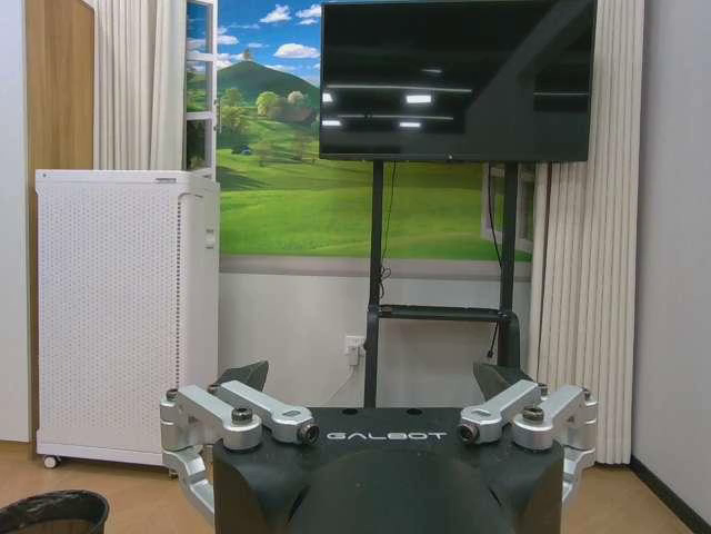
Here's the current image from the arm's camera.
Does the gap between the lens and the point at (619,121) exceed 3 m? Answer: no
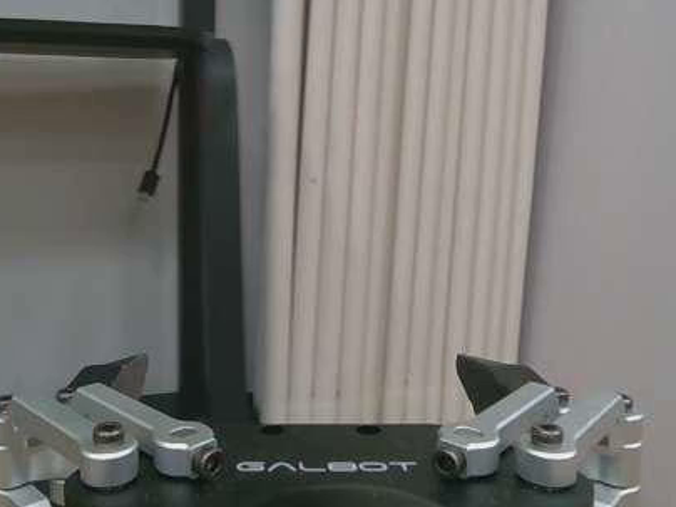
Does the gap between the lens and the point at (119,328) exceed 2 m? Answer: no
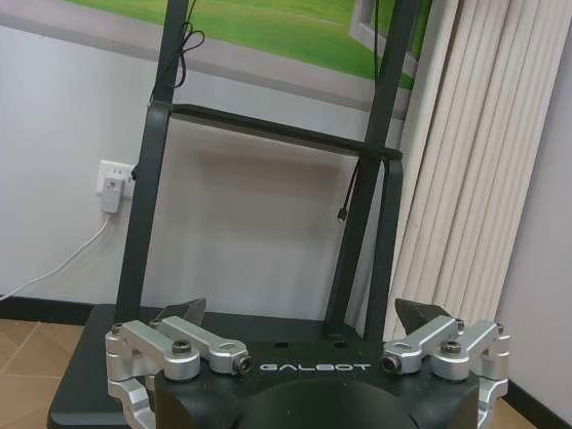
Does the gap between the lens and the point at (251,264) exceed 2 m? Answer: no
